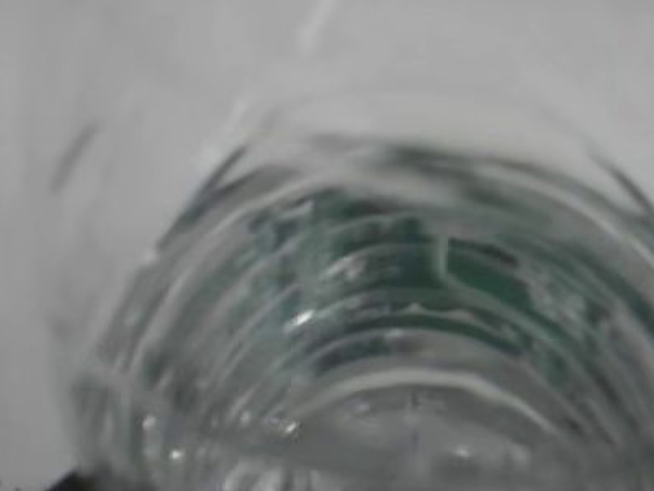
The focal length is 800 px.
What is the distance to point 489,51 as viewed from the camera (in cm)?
27.9

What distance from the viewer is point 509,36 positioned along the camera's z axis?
282 millimetres

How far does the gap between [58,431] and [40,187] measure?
8.5 centimetres

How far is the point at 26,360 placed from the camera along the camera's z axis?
0.606 feet

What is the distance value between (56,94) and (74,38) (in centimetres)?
2.8

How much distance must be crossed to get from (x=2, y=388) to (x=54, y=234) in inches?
2.18

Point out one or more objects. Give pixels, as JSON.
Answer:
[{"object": "bottle", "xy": [429, 357]}]

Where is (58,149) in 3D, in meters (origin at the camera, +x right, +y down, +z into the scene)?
(-0.079, -0.029, 0.245)

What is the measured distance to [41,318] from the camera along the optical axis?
0.644ft

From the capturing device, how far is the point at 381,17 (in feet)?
0.947

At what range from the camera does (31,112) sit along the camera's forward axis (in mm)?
253

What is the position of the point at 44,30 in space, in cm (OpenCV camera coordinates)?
(-9.6, -7.4, 28.0)

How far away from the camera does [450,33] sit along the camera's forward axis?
28.4 centimetres

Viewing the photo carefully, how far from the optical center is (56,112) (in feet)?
0.837
